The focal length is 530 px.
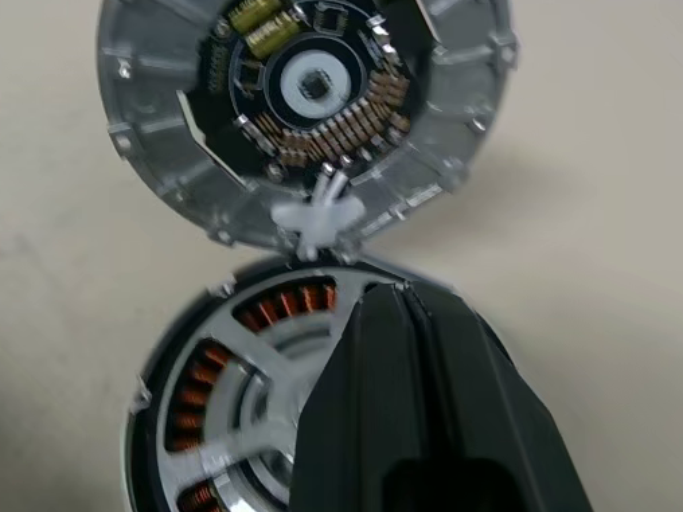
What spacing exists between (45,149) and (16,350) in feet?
0.300

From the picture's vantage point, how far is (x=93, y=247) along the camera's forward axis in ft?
0.601

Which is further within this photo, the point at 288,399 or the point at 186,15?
the point at 288,399

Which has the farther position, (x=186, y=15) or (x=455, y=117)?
(x=455, y=117)

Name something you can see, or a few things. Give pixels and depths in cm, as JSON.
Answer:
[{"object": "lid", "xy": [307, 81], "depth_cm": 12.4}]

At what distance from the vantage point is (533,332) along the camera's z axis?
6.70 inches

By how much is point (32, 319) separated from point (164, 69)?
0.332 ft

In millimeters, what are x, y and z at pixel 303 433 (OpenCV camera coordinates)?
(-5, 22, 68)

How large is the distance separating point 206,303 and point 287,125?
1.98 inches

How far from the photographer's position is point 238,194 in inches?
5.31

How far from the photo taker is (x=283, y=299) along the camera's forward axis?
14.6 cm

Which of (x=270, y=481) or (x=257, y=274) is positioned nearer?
(x=270, y=481)

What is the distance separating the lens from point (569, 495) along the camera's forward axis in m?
0.060

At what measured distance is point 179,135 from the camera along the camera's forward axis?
12.1cm

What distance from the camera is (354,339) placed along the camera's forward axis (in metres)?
0.078

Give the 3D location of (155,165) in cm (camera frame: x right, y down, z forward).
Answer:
(-4.3, -2.1, 12.3)

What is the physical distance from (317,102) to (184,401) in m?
0.079

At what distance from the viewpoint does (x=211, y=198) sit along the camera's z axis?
5.23 inches
